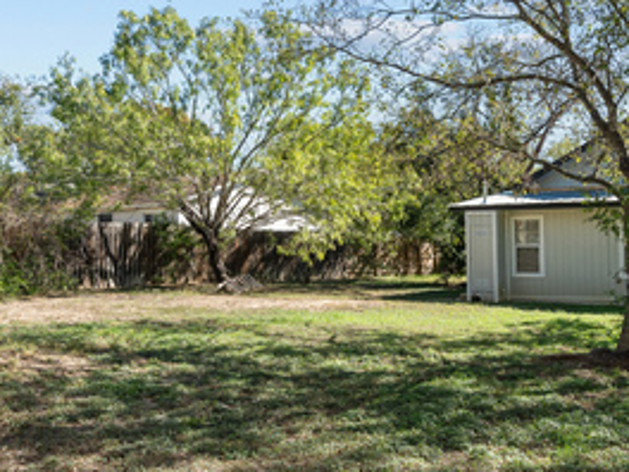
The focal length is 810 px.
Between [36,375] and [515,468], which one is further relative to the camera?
[36,375]

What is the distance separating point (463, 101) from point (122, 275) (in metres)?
15.9

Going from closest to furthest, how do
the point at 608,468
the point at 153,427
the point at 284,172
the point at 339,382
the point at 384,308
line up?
the point at 608,468
the point at 153,427
the point at 339,382
the point at 384,308
the point at 284,172

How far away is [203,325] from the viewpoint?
13.1 m

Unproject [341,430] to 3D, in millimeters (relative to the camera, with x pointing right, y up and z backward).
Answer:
(229, -1498, -6271)

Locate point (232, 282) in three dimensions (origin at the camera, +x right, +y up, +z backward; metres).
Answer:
(-2.14, -1.26, -22.51)

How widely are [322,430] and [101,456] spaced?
5.26ft

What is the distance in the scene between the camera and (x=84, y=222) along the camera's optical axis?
2133cm

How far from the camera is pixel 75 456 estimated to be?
18.6ft

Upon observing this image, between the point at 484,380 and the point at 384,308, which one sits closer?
the point at 484,380

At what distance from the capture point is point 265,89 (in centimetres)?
2124

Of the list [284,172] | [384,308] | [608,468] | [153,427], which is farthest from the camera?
[284,172]

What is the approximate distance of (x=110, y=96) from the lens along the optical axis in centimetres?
2138

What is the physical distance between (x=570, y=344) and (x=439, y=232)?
47.4 feet

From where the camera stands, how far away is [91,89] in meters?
21.4

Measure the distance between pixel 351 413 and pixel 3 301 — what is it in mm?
11509

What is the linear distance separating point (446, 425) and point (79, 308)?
10.6m

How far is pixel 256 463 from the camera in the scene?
542cm

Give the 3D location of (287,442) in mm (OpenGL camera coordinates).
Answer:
(-178, -1494, -5952)

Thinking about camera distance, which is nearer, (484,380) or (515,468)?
(515,468)

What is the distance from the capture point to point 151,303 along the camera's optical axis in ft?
56.1

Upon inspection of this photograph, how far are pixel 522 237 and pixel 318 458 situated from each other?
46.5 feet

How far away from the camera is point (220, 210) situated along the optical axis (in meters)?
22.2
